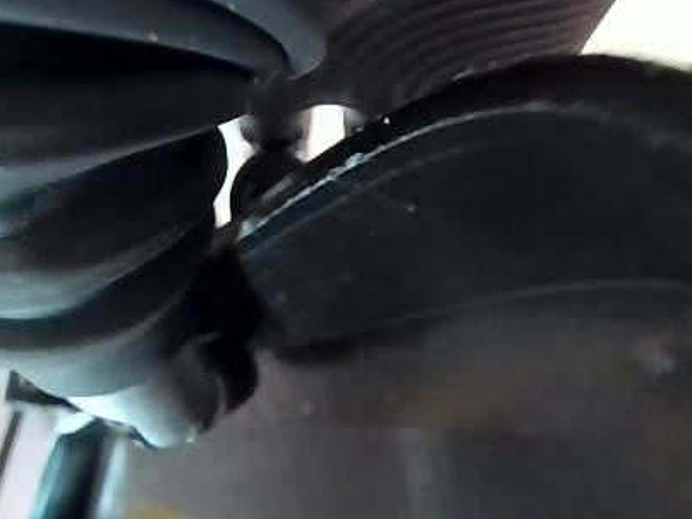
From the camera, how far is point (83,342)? 6.1 cm
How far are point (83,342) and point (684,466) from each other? 7.4 cm
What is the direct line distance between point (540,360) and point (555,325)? 0.5 cm
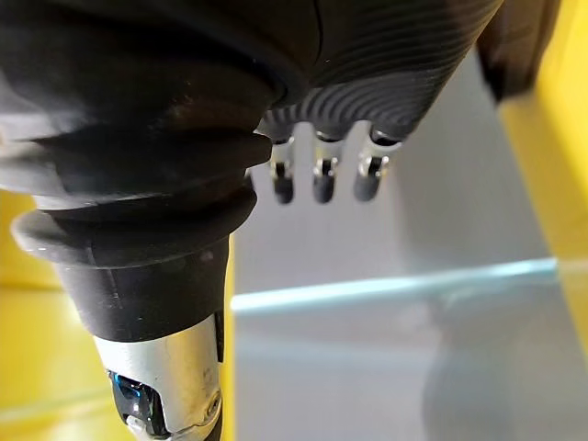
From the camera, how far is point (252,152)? 6.6 cm
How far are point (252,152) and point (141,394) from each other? 7.6 cm
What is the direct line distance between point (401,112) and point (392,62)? 2.7 cm
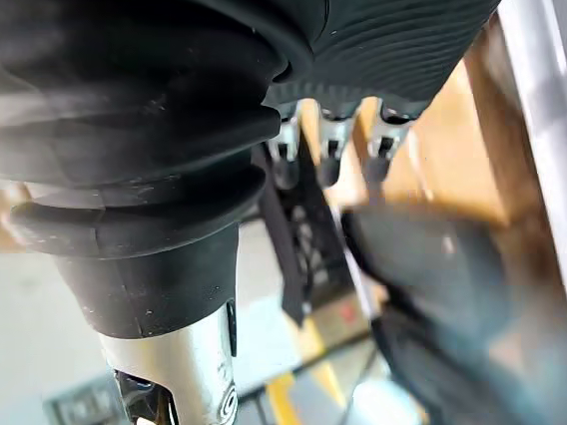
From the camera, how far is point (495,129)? 24.7 cm
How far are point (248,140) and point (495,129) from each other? 26.6 cm
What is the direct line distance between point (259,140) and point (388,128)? 9.3 cm
